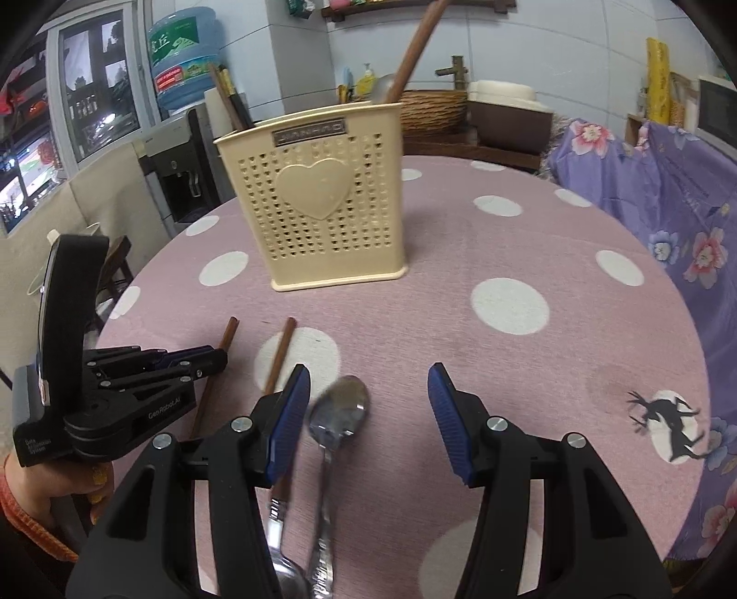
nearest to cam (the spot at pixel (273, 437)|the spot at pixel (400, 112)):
The spot at pixel (273, 437).
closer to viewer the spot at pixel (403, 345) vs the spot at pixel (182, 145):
The spot at pixel (403, 345).
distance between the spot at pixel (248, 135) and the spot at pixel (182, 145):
31.4 inches.
